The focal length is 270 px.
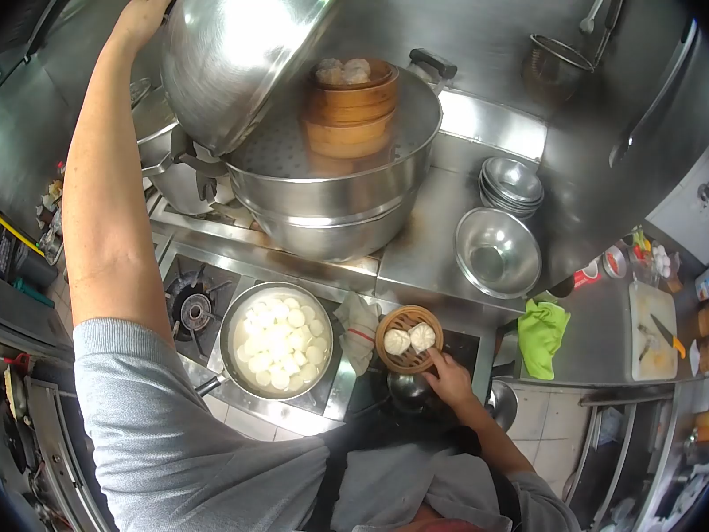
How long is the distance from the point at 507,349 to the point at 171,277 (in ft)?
4.170

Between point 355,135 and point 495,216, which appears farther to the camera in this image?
point 495,216

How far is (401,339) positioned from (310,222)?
1.102 feet

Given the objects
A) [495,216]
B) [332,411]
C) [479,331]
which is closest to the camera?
[495,216]

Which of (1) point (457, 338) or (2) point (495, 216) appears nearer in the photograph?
(2) point (495, 216)

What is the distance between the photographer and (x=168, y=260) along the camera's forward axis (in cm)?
81.7

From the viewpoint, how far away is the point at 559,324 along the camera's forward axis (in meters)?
0.524

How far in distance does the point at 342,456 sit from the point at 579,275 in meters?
0.671

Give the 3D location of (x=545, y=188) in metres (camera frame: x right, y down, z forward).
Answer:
(0.477, -0.193, 0.537)

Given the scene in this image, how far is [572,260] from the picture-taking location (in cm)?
51.6

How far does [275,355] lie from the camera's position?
0.635 metres

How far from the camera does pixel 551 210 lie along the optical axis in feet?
1.713

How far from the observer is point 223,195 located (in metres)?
0.685

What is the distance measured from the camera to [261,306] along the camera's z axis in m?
0.684

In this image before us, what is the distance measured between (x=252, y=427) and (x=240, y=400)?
729mm

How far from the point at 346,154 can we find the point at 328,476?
419 mm

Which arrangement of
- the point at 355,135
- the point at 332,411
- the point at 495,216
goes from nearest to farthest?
the point at 355,135 → the point at 495,216 → the point at 332,411

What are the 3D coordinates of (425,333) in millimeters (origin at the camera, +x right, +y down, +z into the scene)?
(167, 161, 619)

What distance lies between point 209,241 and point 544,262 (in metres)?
0.964

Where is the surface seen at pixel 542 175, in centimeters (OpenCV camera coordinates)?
(47.9, -22.9, 54.6)

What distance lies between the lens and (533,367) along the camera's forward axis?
50.3 centimetres

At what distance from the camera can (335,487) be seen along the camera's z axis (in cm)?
18.4
